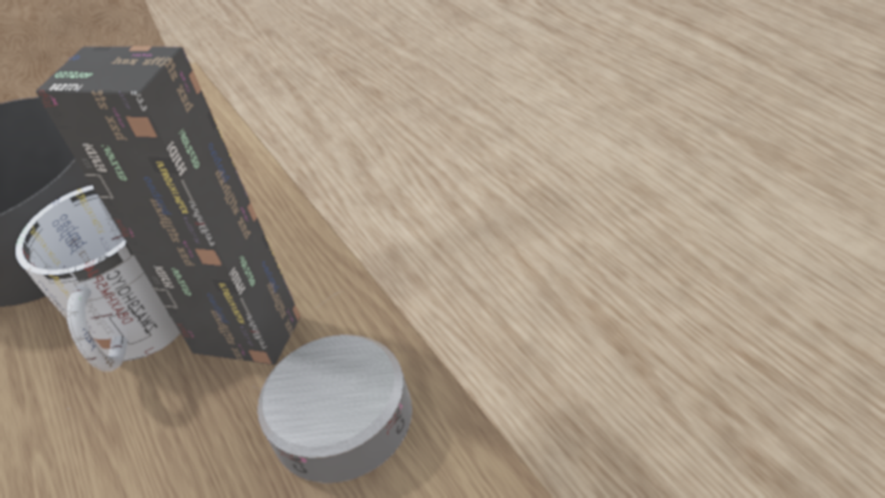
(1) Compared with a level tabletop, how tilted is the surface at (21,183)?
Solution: roughly 75°
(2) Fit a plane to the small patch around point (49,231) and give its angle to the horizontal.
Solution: roughly 88°
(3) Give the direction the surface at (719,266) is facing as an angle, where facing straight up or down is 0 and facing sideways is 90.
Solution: roughly 0°
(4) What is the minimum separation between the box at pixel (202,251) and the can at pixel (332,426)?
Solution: roughly 0.03 metres
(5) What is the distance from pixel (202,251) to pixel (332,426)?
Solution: roughly 0.12 metres
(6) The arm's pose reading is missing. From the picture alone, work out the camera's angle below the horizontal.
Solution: roughly 43°
